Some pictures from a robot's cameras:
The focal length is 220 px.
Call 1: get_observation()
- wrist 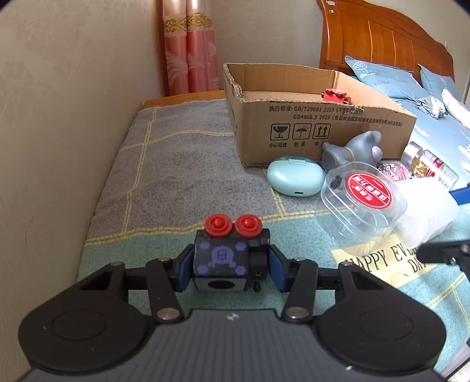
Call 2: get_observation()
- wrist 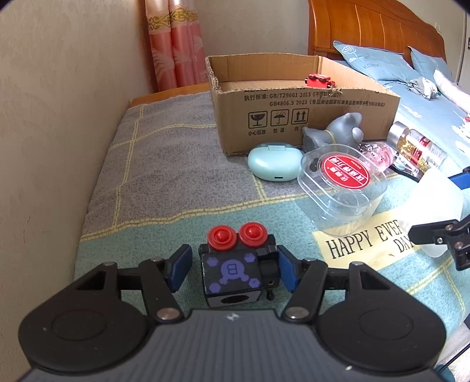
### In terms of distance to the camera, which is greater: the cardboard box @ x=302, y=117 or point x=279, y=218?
cardboard box @ x=302, y=117

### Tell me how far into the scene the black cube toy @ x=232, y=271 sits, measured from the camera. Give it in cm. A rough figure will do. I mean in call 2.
12

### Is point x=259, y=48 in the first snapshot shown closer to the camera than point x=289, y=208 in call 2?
no

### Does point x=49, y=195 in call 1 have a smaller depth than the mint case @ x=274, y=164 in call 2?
yes

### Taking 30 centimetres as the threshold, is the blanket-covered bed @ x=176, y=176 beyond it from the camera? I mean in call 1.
no

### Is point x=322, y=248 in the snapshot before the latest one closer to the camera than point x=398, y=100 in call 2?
yes

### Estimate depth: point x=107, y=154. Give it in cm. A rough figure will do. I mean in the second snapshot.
28

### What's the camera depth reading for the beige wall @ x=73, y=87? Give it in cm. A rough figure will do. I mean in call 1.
16

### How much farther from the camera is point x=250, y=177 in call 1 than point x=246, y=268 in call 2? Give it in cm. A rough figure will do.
10

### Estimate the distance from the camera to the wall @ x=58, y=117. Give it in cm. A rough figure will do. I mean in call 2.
16

